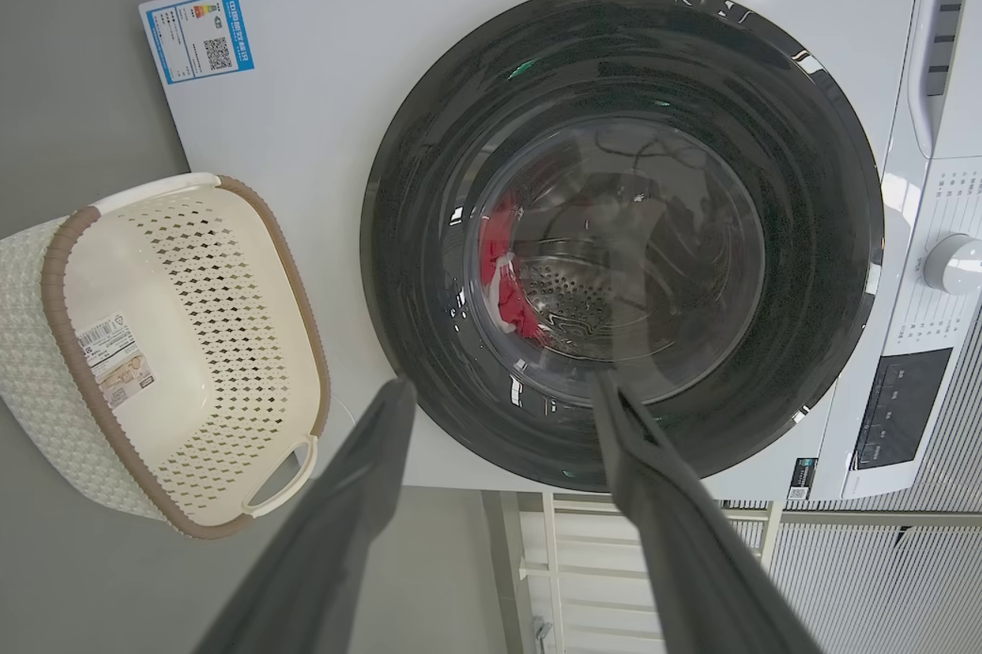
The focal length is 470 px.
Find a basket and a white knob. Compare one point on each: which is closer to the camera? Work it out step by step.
Basket: pixel (133, 306), depth ≈ 43.0 cm
White knob: pixel (957, 264), depth ≈ 37.8 cm
Compare the depths: 37.8 < 43.0
Answer: white knob
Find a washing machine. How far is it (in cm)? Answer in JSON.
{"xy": [656, 179], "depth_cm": 42.2}
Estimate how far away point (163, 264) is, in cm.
45.2
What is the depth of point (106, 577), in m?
0.394
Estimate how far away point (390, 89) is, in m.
0.403
